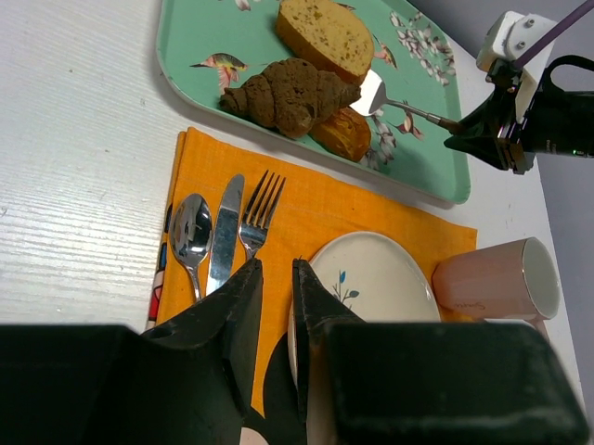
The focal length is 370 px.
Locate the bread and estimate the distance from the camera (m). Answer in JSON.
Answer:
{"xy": [325, 35], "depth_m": 0.386}

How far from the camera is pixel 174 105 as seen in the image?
295mm

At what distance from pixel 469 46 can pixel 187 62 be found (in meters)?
0.60

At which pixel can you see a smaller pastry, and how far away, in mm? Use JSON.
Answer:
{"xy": [342, 133], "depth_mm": 372}

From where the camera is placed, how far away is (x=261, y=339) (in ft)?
0.96

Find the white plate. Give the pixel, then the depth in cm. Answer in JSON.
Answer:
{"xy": [371, 278], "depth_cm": 37.3}

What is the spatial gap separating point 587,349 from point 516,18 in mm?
681

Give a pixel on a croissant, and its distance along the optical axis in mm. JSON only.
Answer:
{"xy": [288, 93], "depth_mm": 309}

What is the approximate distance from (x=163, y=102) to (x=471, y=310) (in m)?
0.38

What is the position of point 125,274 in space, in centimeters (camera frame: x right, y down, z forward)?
(-11.1, 3.3, 24.6)

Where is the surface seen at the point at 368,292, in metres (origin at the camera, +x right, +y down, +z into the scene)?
(0.078, 0.067, 0.366)

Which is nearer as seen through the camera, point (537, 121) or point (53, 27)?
point (53, 27)

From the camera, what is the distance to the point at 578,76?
72.1cm

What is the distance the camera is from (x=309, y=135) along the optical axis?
0.38 metres

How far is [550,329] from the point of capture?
0.62m

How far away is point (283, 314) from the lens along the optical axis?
308 mm

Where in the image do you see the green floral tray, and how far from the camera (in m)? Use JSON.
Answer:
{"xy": [186, 37], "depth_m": 0.313}

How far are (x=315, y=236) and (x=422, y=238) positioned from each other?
0.559ft

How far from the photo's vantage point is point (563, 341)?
645 mm

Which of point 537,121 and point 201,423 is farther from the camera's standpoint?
point 537,121

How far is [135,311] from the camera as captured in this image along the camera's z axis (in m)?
0.24
